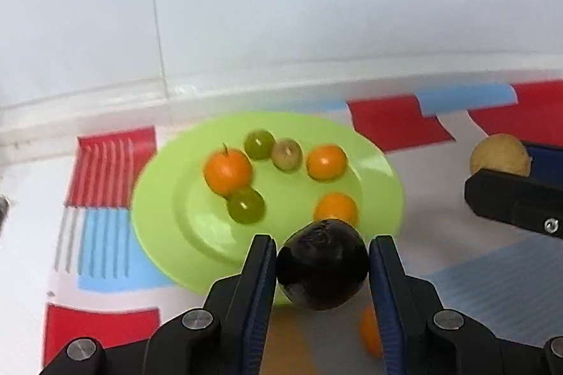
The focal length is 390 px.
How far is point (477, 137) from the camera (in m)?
0.424
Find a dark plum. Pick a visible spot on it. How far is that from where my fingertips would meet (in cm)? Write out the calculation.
Where the fingertips would meet: at (321, 249), depth ~ 13.1 cm
Dark plum: at (322, 273), depth ~ 11.3 cm
Ahead = object depth - fingertip depth = 11.3 - 13.1 = -1.8 cm
Right of the fingertips ~ 0.0 cm
Down from the fingertips ~ 0.3 cm
Total distance = sqrt(ahead**2 + right**2 + down**2) = sqrt((-1.8)**2 + 0.0**2 + 0.3**2) = 1.8 cm
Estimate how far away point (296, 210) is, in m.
0.316
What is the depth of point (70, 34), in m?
0.312
